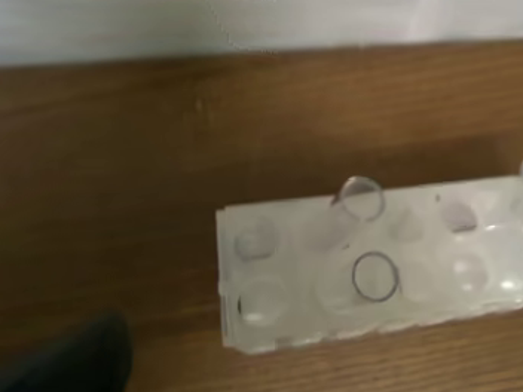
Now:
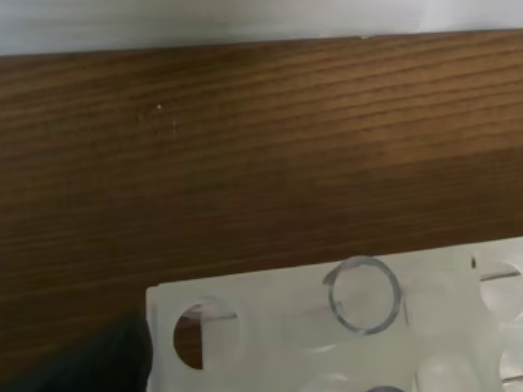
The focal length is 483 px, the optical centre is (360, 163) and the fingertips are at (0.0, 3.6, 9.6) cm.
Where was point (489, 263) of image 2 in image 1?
[449, 200]
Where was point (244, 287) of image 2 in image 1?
[281, 210]
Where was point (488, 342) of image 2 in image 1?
[445, 248]
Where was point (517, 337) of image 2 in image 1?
[468, 249]
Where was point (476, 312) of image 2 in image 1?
[438, 228]
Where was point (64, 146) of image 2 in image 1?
[126, 132]
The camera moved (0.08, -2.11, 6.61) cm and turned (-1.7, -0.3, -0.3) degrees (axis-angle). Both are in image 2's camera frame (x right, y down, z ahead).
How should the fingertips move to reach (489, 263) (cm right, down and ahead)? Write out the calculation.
In image 1: (449, 200)
Lens distortion: small
Without the rotation = (449, 200) rotated by (1.7, 0.3, 0.3) degrees = (451, 186)
Disparity in y = 186 - 263 = -77 px
Pixels from centre = 186 - 163 = 23 px
Depth = (focal length × move down - pixels from centre × move ahead) / disparity = (483 × (-2.11) - 23 × 6.61) / (-77) = (-1019.13 - 152.03) / (-77) = -1171.16 / (-77) = 15.2 cm
Right of the camera = (x - centre x) × depth / focal length = (489 - 360) × 15.2 / 483 = 4.1 cm
Down from the camera = (y - centre y) × depth / focal length = (263 - 163) × 15.2 / 483 = 3.1 cm
Offset = (right, down, depth) - fingertips = (4.1, 3.1, 15.2) - (0.0, 3.6, 9.6) = (4.1, -0.5, 5.6) cm
If I closed now, would that point be between the fingertips? no
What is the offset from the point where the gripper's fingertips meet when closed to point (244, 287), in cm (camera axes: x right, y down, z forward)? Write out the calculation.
In image 1: (281, 210)
Lens distortion: small
Without the rotation = (281, 210) rotated by (1.7, 0.3, 0.3) degrees = (284, 195)
Disparity in y = 195 - 287 = -92 px
Pixels from centre = 195 - 163 = 32 px
Depth = (focal length × move down - pixels from centre × move ahead) / disparity = (483 × (-2.11) - 32 × 6.61) / (-92) = (-1019.13 - 211.52) / (-92) = -1230.65 / (-92) = 13.4 cm
Right of the camera = (x - centre x) × depth / focal length = (244 - 360) × 13.4 / 483 = -3.2 cm
Down from the camera = (y - centre y) × depth / focal length = (287 - 163) × 13.4 / 483 = 3.4 cm
Offset = (right, down, depth) - fingertips = (-3.2, 3.4, 13.4) - (0.0, 3.6, 9.6) = (-3.2, -0.2, 3.8) cm
If I closed now, would that point be between the fingertips? no
